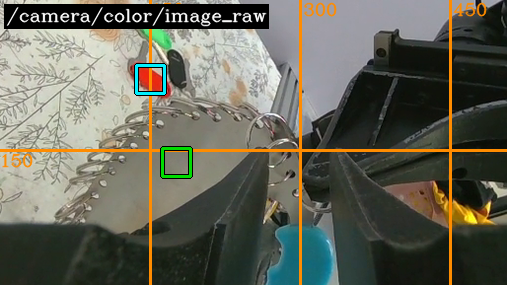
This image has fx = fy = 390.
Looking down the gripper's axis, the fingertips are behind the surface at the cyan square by 16 cm.
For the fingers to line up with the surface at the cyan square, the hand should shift 14 cm left.
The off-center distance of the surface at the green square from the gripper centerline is 6 cm left.
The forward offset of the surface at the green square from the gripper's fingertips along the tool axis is 2 cm.
